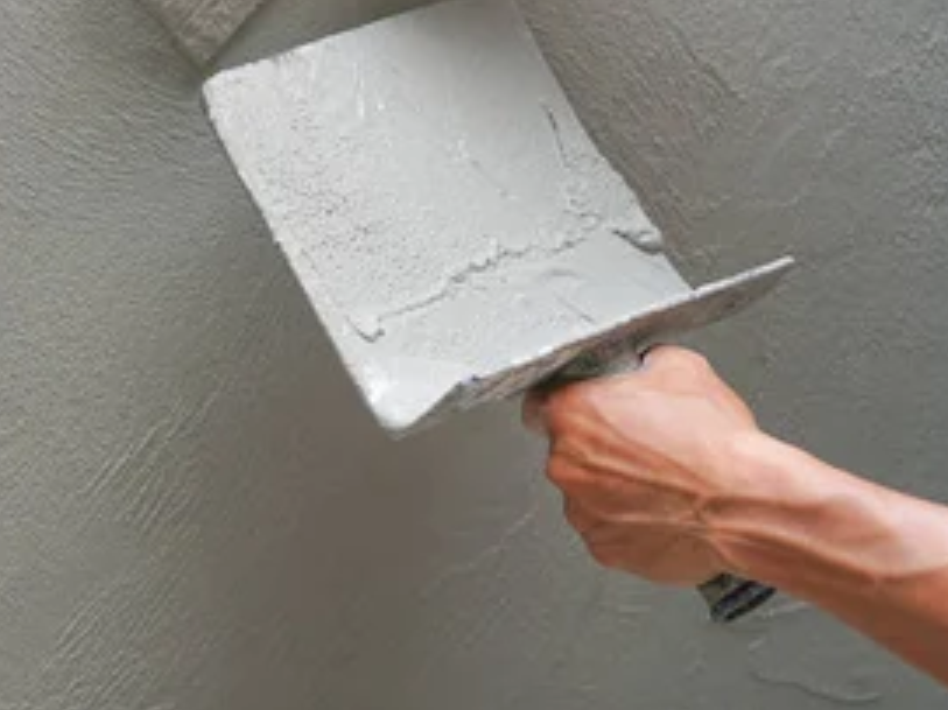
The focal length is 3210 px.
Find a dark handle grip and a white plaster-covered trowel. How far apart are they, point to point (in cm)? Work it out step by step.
Dark handle grip: pixel (718, 585), depth: about 134.8 cm
White plaster-covered trowel: pixel (456, 218), depth: about 135.2 cm
Offset across the image: about 18.9 cm
Depth offset = 135.2 - 134.8 = 0.4 cm
Total distance = sqrt(offset across the image^2 + depth offset^2) = sqrt(18.9^2 + 0.4^2) = 18.9 cm
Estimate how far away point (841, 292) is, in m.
1.571
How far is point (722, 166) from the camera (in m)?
1.522
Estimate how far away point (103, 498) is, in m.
1.430
